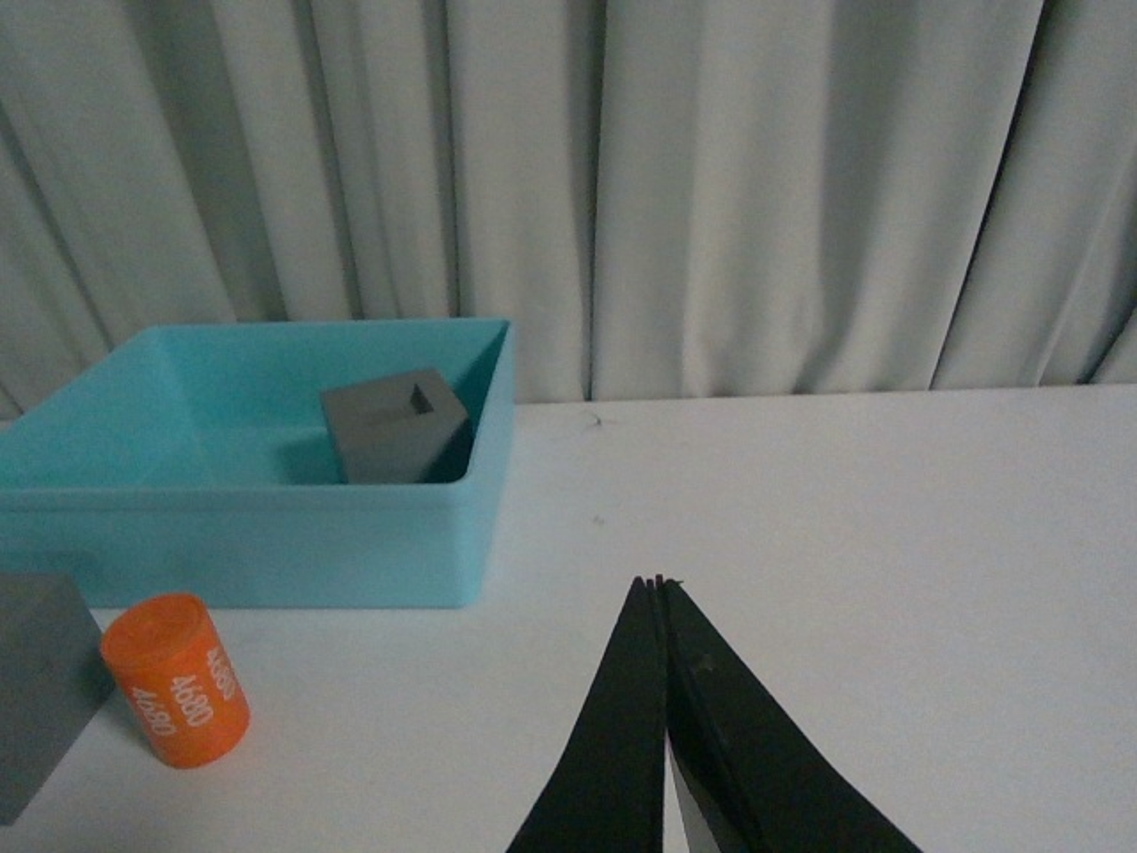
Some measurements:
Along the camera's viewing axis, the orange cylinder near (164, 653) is 327 millimetres out.
